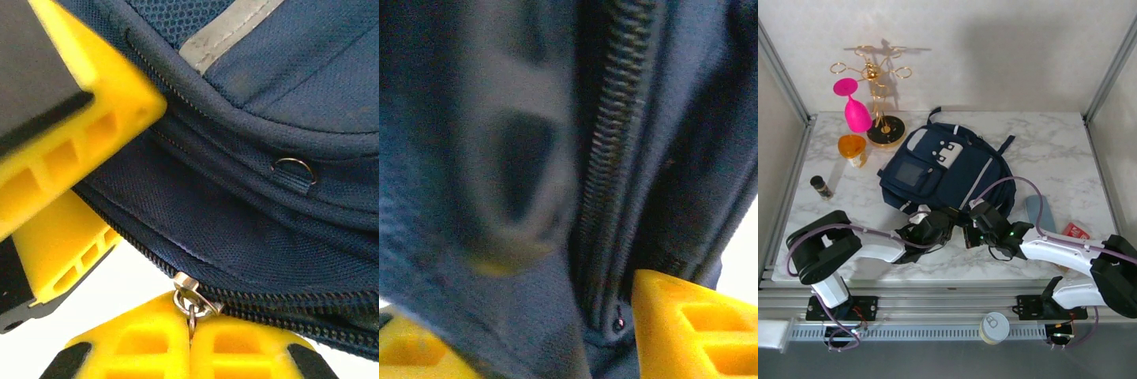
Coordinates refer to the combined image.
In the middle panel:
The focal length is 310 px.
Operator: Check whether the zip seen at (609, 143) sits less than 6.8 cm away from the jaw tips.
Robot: Yes
